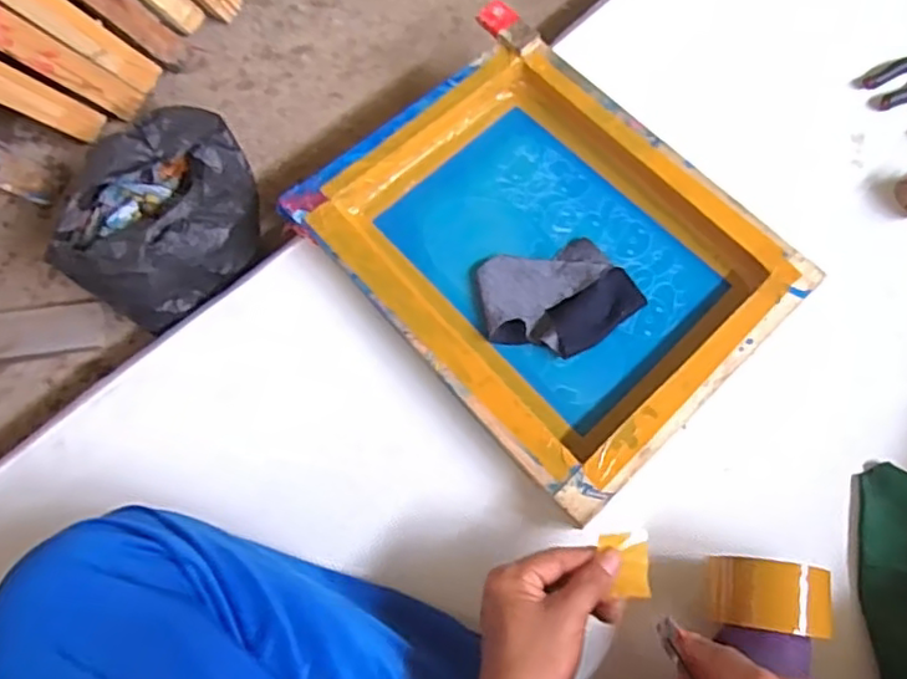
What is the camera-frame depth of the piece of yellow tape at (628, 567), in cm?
50.9
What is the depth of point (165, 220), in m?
0.639
